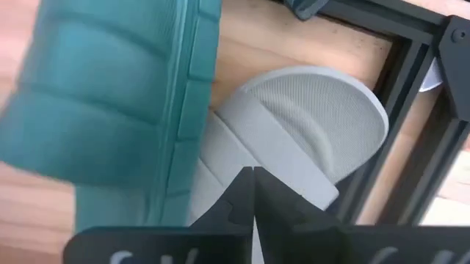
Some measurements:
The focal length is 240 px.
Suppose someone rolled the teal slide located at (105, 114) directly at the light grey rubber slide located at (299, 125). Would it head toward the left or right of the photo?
Right
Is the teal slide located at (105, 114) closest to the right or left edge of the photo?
Left
